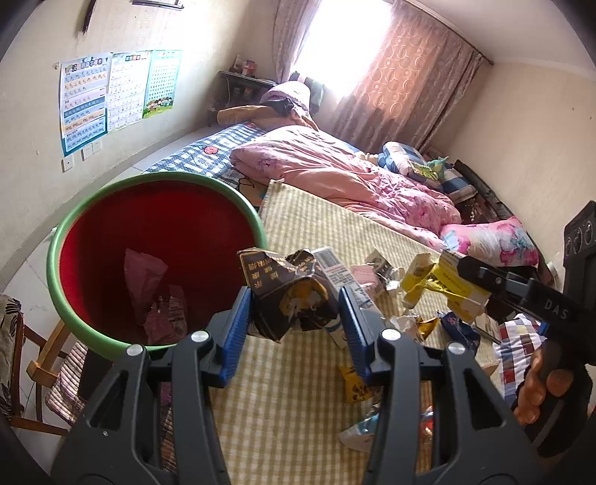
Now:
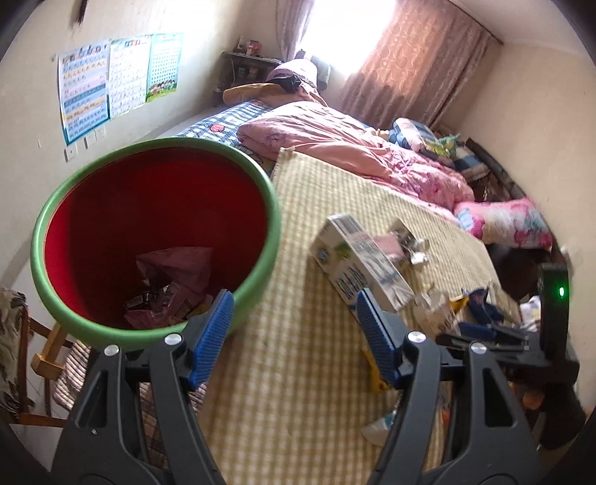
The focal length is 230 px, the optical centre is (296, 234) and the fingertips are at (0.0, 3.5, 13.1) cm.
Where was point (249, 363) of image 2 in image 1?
[240, 374]
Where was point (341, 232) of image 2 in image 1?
[320, 265]
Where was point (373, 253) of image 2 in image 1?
[348, 284]
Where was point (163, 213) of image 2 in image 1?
[161, 238]
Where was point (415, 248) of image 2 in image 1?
[391, 276]
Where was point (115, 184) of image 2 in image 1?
[117, 210]
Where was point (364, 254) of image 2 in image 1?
[340, 285]
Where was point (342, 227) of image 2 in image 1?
[321, 260]
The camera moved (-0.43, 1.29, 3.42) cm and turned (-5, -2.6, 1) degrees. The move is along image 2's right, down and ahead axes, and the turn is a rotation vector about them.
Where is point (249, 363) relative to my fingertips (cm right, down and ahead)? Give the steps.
In image 1: (240, 374)
Lens distortion: too large to triangulate
Depth: about 15.6 cm
Right of the camera: about -3.6 cm
Down from the camera: about 10.0 cm
From the fingertips = (right, down, depth) - fingertips = (-3.6, 10.0, 15.6) - (0.0, 3.5, 13.1) = (-3.6, 6.5, 2.5) cm
Between the fingers? no
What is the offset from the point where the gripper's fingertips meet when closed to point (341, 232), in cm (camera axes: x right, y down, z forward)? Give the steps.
In image 1: (320, 265)
Lens distortion: small
Without the rotation = (320, 265) rotated by (5, 2.6, -1) degrees = (331, 244)
Parallax in y = 244 - 232 = 12 px
Pixels from centre = 244 - 234 = 10 px
Depth = (focal length * move down - pixels from centre * move ahead) / parallax = (230 * 1.29 - 10 * 3.42) / 12 = (296.7 - 34.2) / 12 = 262.5 / 12 = 21.9 cm
Right of the camera = (x - centre x) * depth / focal length = (341 - 296) * 21.9 / 230 = 4.3 cm
Down from the camera = (y - centre y) * depth / focal length = (232 - 234) * 21.9 / 230 = -0.2 cm
From the fingertips = (right, down, depth) - fingertips = (4.3, -0.2, 21.9) - (0.0, 3.5, 13.1) = (4.3, -3.7, 8.8) cm
Between the fingers? no
